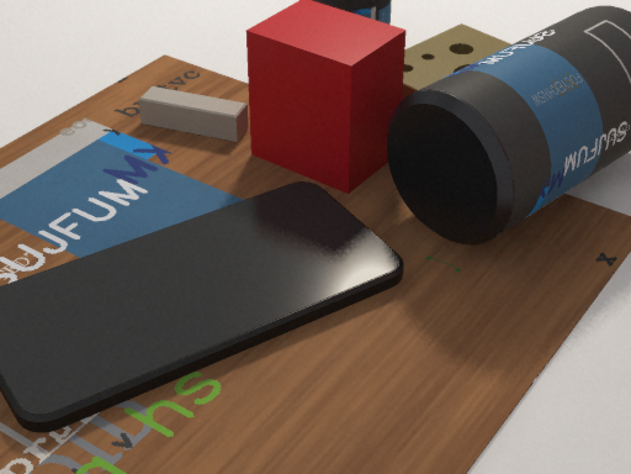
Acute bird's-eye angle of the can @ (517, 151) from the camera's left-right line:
43°
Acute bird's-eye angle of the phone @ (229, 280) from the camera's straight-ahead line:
57°
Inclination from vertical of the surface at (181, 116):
0°
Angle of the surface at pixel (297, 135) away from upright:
0°
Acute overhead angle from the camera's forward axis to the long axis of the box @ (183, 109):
70°
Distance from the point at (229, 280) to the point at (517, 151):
5 inches
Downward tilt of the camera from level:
37°
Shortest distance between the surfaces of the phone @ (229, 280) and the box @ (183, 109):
2 inches
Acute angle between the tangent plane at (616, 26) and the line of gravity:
78°
